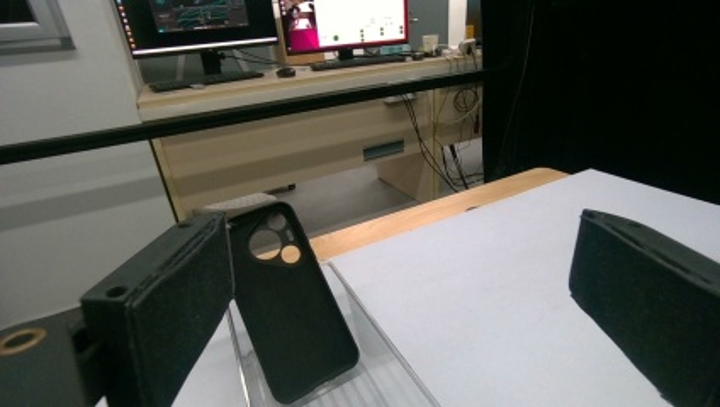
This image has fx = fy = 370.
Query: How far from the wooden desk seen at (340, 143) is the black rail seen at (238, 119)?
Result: About 585mm apart.
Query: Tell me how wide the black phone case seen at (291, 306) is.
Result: 76mm wide.
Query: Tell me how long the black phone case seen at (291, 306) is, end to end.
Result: 164mm end to end.
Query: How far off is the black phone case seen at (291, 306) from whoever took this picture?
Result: 323mm from the camera.
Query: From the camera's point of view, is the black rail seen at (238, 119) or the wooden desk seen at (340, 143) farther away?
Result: The wooden desk is further away.
